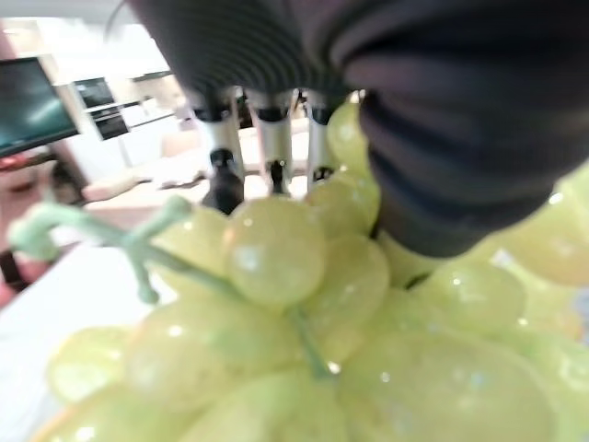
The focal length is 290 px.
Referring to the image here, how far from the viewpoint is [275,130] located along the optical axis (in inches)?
3.95

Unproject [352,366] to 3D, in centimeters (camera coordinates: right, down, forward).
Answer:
(1.1, 2.8, 6.2)

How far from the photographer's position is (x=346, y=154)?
0.270ft

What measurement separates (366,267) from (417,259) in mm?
12

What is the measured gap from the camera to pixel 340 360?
67 mm

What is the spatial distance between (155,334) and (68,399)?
3.2cm

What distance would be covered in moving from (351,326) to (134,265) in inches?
2.01

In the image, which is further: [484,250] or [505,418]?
[484,250]

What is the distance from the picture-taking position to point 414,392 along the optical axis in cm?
5.4

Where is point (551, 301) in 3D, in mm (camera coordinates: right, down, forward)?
(79, 20, 91)

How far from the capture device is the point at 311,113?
92 millimetres

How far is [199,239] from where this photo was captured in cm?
6.8

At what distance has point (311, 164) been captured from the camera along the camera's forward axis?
0.105m

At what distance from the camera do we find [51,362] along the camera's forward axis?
7.4cm

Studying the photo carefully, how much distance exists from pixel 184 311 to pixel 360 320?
38 millimetres

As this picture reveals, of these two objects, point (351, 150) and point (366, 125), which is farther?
point (351, 150)

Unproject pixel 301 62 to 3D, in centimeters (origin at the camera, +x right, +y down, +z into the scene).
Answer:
(0.0, -3.6, 6.0)

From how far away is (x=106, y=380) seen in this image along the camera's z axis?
0.220 ft

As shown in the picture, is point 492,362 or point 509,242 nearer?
point 492,362

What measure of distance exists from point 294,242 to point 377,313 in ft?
0.082
